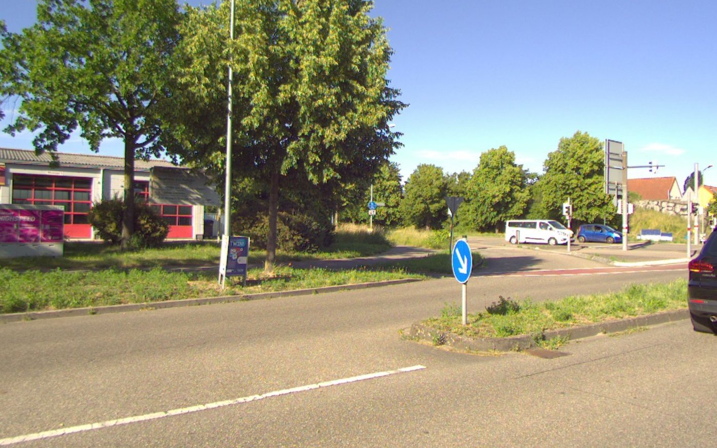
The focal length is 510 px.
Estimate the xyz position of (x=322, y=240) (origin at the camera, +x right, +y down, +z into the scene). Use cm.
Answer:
(-191, 84, 2632)

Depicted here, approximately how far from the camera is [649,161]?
37376 millimetres

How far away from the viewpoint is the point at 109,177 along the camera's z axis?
2863cm

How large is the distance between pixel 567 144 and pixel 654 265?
1797 inches

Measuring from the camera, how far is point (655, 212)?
66.3 metres

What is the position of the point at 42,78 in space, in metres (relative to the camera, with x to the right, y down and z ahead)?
(-10.16, -4.48, 15.51)

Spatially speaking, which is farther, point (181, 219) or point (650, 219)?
point (650, 219)

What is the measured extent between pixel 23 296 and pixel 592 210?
205 ft

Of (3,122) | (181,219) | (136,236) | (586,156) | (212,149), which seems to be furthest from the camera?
(586,156)

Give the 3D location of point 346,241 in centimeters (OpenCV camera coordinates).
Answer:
(-65, 92, 2735)

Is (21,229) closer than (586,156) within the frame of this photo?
Yes

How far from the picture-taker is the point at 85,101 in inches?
669

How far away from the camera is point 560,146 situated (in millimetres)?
64484

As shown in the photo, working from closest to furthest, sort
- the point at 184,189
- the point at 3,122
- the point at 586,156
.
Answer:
the point at 3,122 < the point at 184,189 < the point at 586,156

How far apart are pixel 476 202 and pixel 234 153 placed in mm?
62403

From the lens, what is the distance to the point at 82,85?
15425mm

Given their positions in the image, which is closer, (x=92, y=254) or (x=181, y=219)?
(x=92, y=254)

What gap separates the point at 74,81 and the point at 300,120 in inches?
354

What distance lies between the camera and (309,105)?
11593 millimetres

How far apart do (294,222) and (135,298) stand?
12254 millimetres

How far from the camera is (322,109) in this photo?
1167cm

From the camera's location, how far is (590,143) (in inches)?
2484

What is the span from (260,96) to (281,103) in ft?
2.85
